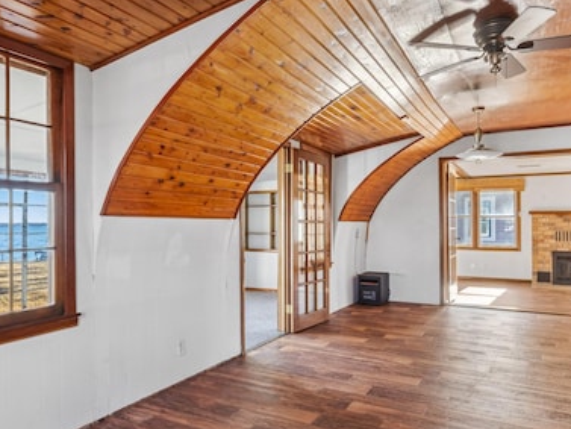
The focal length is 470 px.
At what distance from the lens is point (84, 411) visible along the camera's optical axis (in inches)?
115

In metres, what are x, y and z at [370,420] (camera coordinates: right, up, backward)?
(0.55, -1.34, -3.03)

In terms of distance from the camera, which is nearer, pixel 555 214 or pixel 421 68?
pixel 421 68

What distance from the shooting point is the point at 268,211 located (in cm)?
878

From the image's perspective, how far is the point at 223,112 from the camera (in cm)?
308

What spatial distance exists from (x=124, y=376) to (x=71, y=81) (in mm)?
1998

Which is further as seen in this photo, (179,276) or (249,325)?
(249,325)

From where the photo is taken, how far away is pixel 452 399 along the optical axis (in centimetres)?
338

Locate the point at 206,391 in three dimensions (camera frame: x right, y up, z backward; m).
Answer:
(-0.61, -1.36, -3.55)

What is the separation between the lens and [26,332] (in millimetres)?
2586

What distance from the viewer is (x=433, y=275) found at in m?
7.18

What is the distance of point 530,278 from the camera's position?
972 cm

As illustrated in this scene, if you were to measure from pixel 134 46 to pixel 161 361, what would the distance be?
226 centimetres

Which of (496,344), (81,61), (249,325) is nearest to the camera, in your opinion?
(81,61)

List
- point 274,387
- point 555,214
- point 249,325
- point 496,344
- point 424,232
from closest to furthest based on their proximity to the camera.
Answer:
point 274,387
point 496,344
point 249,325
point 424,232
point 555,214

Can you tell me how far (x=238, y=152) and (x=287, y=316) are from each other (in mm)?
2518

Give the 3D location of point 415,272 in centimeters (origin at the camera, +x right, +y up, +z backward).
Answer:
(204, -90, -732)

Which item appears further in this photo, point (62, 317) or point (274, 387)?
point (274, 387)

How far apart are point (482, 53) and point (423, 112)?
5.72 ft

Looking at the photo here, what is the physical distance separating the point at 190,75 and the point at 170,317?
1.93m

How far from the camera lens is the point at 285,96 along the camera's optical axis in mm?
3274

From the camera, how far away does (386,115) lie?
4.97m

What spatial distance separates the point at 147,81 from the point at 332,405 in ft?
8.14
